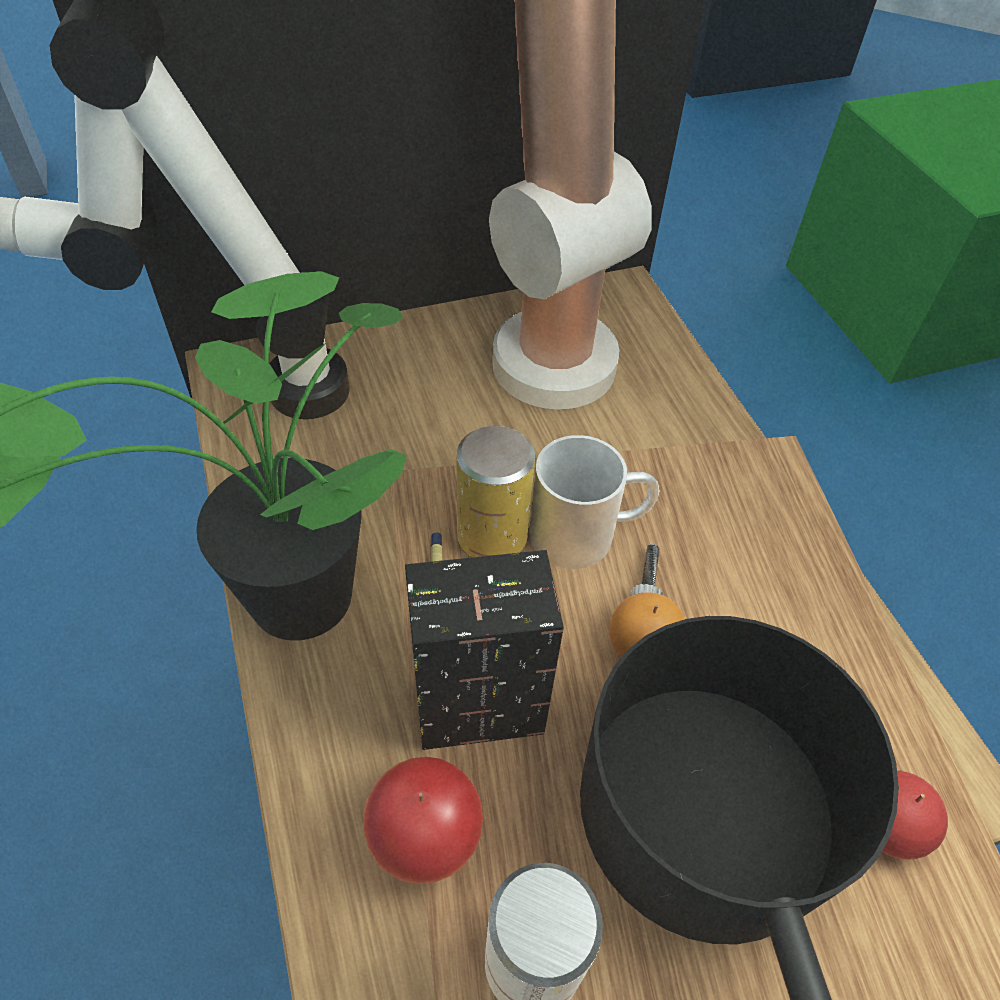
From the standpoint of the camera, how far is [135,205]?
2.389 feet

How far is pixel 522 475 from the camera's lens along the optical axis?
2.308 feet

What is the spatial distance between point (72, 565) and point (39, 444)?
1.213 metres

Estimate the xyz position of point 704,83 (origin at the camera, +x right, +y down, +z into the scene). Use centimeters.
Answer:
(64.0, -130.4, 267.8)

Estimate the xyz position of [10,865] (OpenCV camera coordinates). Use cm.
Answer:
(-69.8, 52.1, 121.9)

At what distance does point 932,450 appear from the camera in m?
1.787

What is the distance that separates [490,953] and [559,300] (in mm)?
574

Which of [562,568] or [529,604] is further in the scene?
[562,568]

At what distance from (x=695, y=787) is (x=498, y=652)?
0.708 feet

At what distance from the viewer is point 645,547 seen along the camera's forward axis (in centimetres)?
80.9

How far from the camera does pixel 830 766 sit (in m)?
0.651

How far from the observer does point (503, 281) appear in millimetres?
1031

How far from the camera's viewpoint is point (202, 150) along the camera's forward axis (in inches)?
27.10

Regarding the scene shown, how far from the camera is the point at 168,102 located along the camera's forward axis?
2.152 ft

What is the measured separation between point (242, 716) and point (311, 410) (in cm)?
69.1

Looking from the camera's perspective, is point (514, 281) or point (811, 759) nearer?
point (811, 759)
